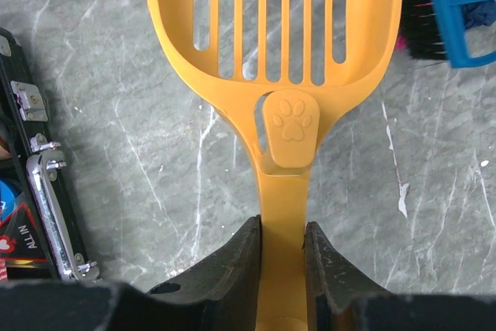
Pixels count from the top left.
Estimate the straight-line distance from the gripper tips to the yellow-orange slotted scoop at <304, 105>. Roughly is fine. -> Roughly 2 inches.
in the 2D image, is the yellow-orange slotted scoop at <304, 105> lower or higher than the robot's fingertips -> Higher.
